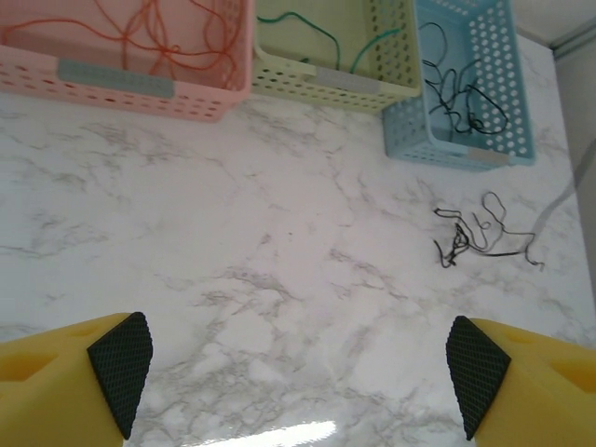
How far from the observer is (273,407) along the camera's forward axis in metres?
0.362

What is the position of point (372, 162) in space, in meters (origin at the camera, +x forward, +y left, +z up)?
(0.476, -0.100, 0.079)

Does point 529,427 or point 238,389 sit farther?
point 238,389

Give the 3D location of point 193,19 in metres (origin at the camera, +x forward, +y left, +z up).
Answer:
(0.392, 0.112, 0.222)

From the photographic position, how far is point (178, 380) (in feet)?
1.076

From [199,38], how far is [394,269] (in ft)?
1.158

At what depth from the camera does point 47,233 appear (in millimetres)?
303

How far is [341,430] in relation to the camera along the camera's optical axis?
15.33 inches

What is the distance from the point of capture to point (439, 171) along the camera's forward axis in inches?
20.84

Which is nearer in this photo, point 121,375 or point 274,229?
point 121,375

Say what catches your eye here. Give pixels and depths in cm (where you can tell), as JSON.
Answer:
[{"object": "pink basket", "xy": [115, 83], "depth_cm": 27.3}, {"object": "green basket", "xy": [335, 83], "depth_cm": 37.1}, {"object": "blue basket", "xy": [470, 155], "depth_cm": 44.3}, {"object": "green cable", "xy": [331, 37]}, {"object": "marble worktop", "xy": [278, 242], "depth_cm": 39.6}]

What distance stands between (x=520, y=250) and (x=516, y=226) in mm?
40

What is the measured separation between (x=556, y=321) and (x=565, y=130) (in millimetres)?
416

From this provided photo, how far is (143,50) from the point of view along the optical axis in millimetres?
363

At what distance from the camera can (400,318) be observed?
0.452 meters

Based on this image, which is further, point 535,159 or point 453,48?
point 453,48

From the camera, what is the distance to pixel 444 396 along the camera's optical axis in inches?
18.14

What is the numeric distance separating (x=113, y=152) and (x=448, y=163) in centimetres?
42.5
